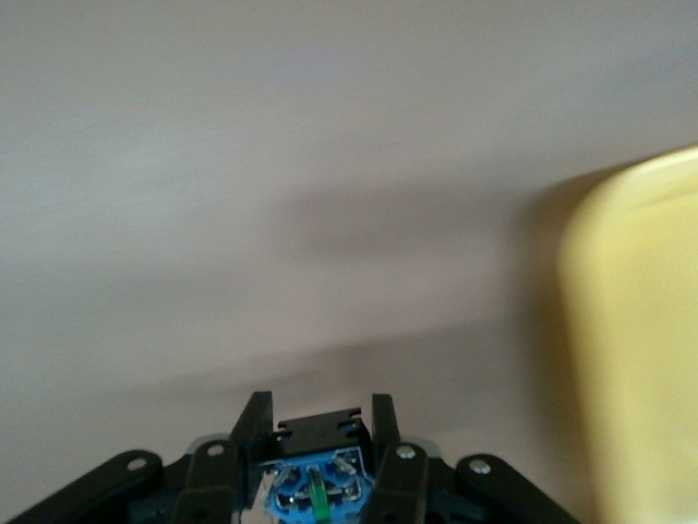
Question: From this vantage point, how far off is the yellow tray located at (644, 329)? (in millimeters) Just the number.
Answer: 204

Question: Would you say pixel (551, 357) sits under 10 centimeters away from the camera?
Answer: no

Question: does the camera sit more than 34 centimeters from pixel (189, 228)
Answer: no

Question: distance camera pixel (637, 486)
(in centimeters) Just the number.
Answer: 22.1

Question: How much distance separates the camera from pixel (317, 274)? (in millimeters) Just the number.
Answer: 196

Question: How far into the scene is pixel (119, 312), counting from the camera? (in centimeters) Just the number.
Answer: 19.7

